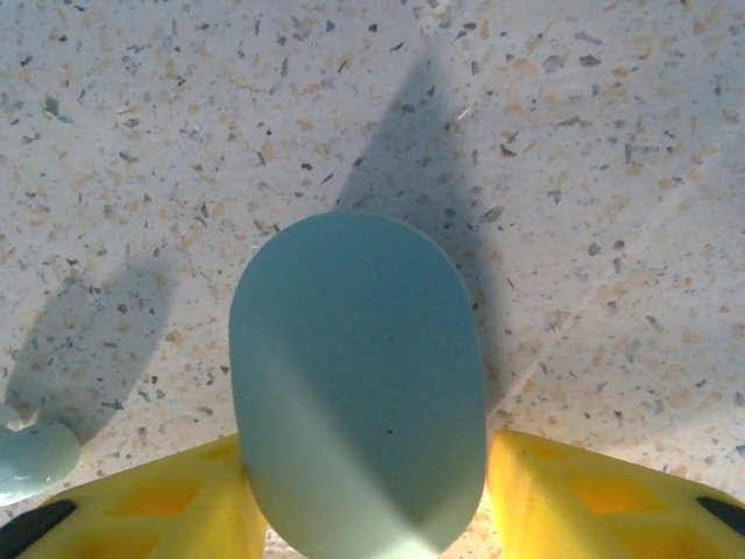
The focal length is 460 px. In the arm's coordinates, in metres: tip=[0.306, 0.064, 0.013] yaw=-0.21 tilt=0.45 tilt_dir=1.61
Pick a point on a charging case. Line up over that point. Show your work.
Charging case: pixel (354, 372)
Going straight down, the gripper lands at: (380, 453)
Offset right in the image ≈ -0.001 m
Offset up in the image ≈ 0.021 m
Image right, in the arm's axes = (cos(yaw), sin(yaw)) = (cos(-0.21), sin(-0.21)) = (0.978, -0.208)
Image up, in the arm's axes = (-sin(yaw), cos(yaw)) = (0.208, 0.978)
Move = offset right × image right + offset up × image up = -0.001 × (0.978, -0.208) + 0.021 × (0.208, 0.978) = (0.003, 0.021) m
Goal = tip + move = (0.306, 0.064) + (0.003, 0.021) = (0.309, 0.085) m
Length of the move = √(0.003² + 0.021²) = 0.021 m
Lined up before the move (within 0.02 m)? 0.021 ≥ 0.02, so no
